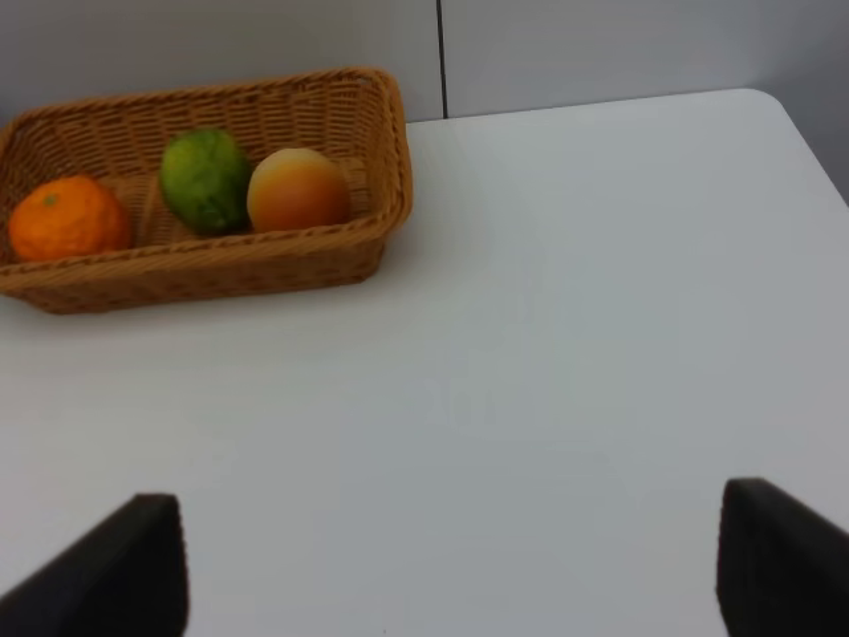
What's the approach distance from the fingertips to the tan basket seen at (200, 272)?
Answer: Around 39.3 cm.
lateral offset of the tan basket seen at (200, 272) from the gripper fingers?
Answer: 13.5 cm to the left.
